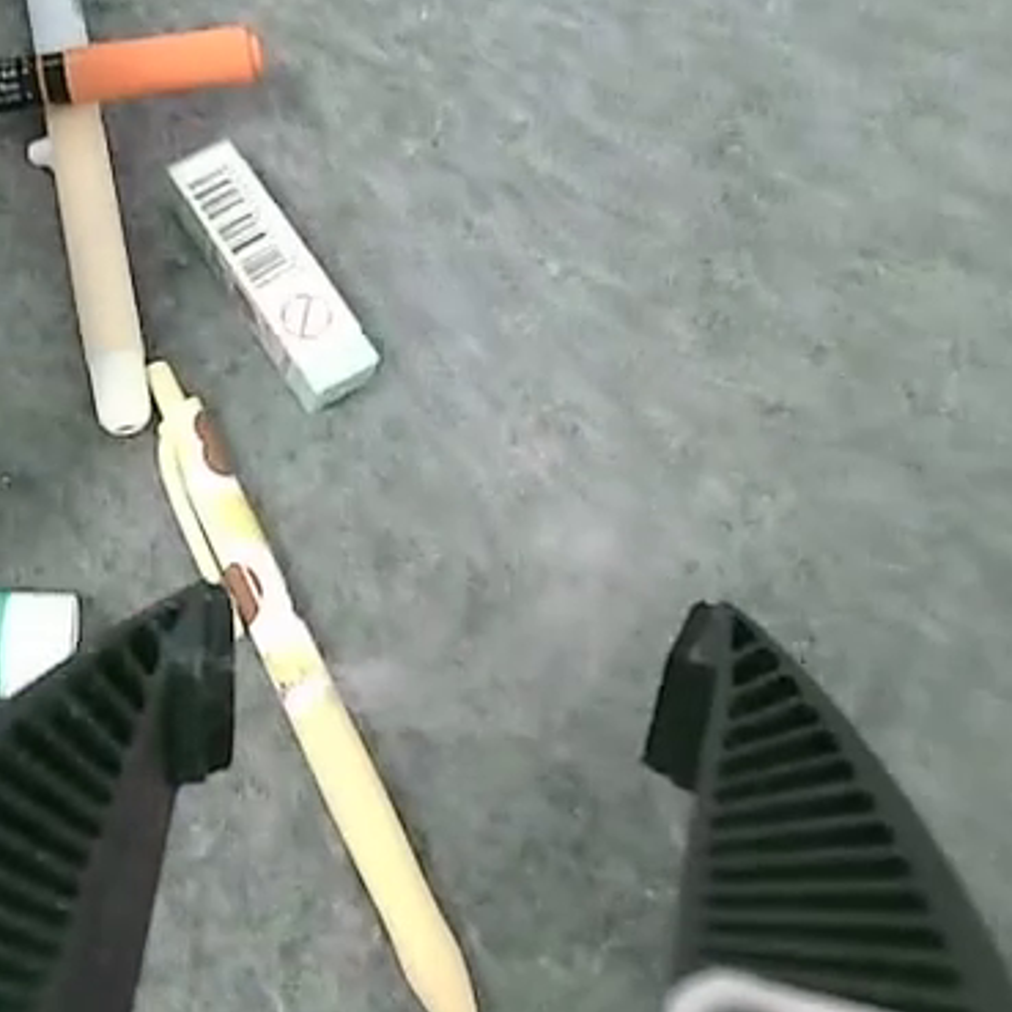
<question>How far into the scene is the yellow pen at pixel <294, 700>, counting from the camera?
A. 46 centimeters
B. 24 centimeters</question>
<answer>B</answer>
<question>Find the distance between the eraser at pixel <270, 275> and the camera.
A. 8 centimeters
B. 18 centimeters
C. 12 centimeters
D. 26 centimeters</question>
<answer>D</answer>
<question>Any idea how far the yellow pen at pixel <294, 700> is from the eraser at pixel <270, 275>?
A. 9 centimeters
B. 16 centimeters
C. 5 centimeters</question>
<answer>A</answer>
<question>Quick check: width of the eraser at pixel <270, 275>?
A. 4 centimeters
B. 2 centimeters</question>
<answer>B</answer>
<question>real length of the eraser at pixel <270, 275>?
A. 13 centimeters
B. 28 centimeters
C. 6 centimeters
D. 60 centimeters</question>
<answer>C</answer>
